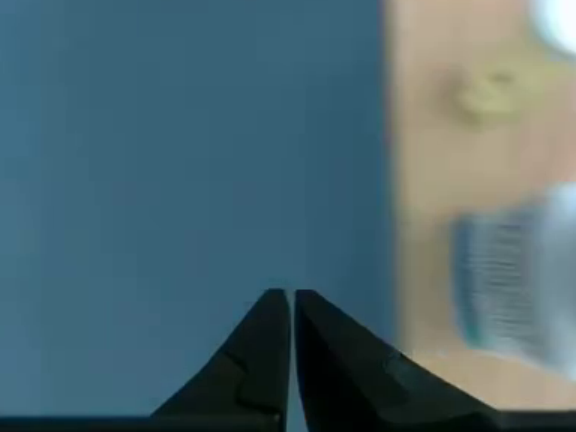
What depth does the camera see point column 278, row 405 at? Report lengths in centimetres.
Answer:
Looks like 5.9 cm.
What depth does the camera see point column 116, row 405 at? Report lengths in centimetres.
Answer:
Looks like 30.1 cm.
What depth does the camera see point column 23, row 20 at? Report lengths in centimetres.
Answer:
Looks like 32.9 cm.
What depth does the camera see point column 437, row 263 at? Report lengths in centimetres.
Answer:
Looks like 18.0 cm.
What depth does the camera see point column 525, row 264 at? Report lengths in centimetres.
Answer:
Looks like 12.2 cm.
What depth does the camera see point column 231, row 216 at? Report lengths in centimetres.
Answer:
Looks like 32.4 cm.
